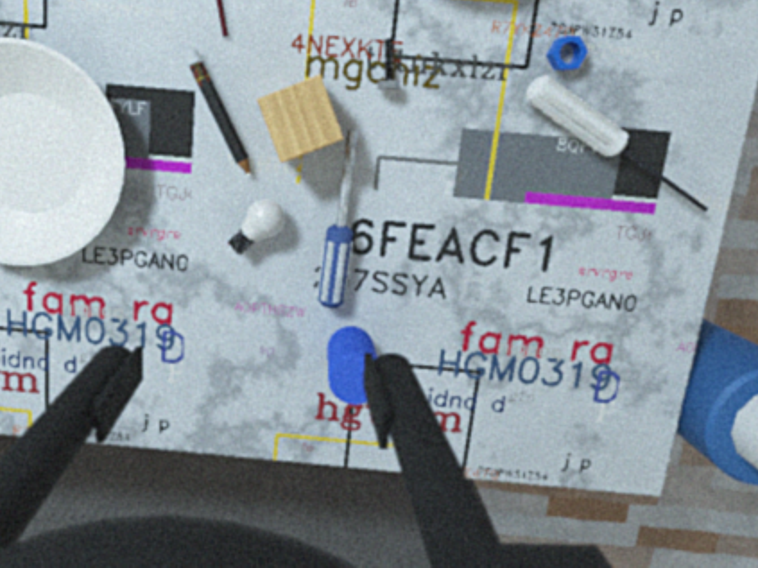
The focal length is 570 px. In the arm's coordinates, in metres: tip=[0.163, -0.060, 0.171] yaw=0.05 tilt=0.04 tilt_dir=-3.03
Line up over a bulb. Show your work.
Bulb: pixel (258, 224)
Where the gripper would land: (291, 228)
Offset right in the image ≈ -0.021 m
Offset up in the image ≈ 0.005 m
Image right, in the arm's axes = (cos(yaw), sin(yaw)) = (cos(0.05), sin(0.05)) = (0.999, 0.050)
Image up, in the arm's axes = (-sin(yaw), cos(yaw)) = (-0.050, 0.999)
Move = offset right × image right + offset up × image up = -0.021 × (0.999, 0.050) + 0.005 × (-0.050, 0.999) = (-0.021, 0.004) m
Goal = tip + move = (0.163, -0.060) + (-0.021, 0.004) = (0.142, -0.056) m
Length of the move = √((-0.021)² + 0.004²) = 0.021 m
Lined up to begin with (within 0.02 m)? 0.021 ≥ 0.02, so no
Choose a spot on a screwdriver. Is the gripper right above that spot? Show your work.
Screwdriver: pixel (339, 240)
Where the gripper would land: (291, 228)
Offset right in the image ≈ 0.032 m
Offset up in the image ≈ -0.005 m
Image right, in the arm's axes = (cos(yaw), sin(yaw)) = (cos(0.05), sin(0.05)) = (0.999, 0.050)
Image up, in the arm's axes = (-sin(yaw), cos(yaw)) = (-0.050, 0.999)
Move = offset right × image right + offset up × image up = 0.032 × (0.999, 0.050) + (-0.005) × (-0.050, 0.999) = (0.032, -0.003) m
Goal = tip + move = (0.163, -0.060) + (0.032, -0.003) = (0.195, -0.063) m
Length of the move = √(0.032² + (-0.003)²) = 0.032 m
Lined up (within 0.02 m)? 0.032 ≥ 0.02, so no
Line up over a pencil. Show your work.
Pencil: pixel (217, 110)
Where the gripper would land: (291, 228)
Offset right in the image ≈ -0.050 m
Offset up in the image ≈ 0.077 m
Image right, in the arm's axes = (cos(yaw), sin(yaw)) = (cos(0.05), sin(0.05)) = (0.999, 0.050)
Image up, in the arm's axes = (-sin(yaw), cos(yaw)) = (-0.050, 0.999)
Move = offset right × image right + offset up × image up = -0.050 × (0.999, 0.050) + 0.077 × (-0.050, 0.999) = (-0.054, 0.074) m
Goal = tip + move = (0.163, -0.060) + (-0.054, 0.074) = (0.109, 0.014) m
Length of the move = √((-0.054)² + 0.074²) = 0.092 m
Lined up to begin with (within 0.02 m)? 0.092 ≥ 0.02, so no
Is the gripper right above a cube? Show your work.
Cube: pixel (300, 119)
Where the gripper would land: (291, 228)
Offset right in the image ≈ 0.005 m
Offset up in the image ≈ 0.072 m
Image right, in the arm's axes = (cos(yaw), sin(yaw)) = (cos(0.05), sin(0.05)) = (0.999, 0.050)
Image up, in the arm's axes = (-sin(yaw), cos(yaw)) = (-0.050, 0.999)
Move = offset right × image right + offset up × image up = 0.005 × (0.999, 0.050) + 0.072 × (-0.050, 0.999) = (0.001, 0.072) m
Goal = tip + move = (0.163, -0.060) + (0.001, 0.072) = (0.164, 0.012) m
Length of the move = √(0.001² + 0.072²) = 0.072 m
Lined up (within 0.02 m)? 0.072 ≥ 0.02, so no
